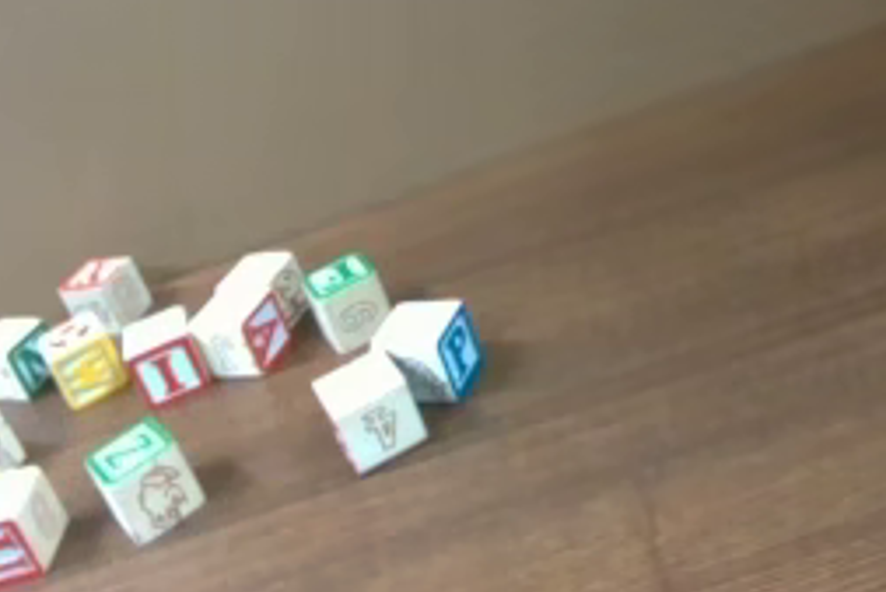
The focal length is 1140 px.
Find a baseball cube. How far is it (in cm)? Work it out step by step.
Location: (138, 467)
Edge pixels: (119, 440), (175, 524)
Span in pixels = √((175 − 119)² + (524 − 440)²) = 101 px
True span ≈ 3.9 cm
Distance from the camera = focal length × true span / span in pixels = 1140 × 3.9 / 101 = 44.0 cm
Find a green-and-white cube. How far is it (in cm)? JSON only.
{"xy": [348, 299], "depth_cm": 50.4}
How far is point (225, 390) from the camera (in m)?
0.52
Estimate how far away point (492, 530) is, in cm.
38.4
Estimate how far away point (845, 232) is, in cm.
48.0
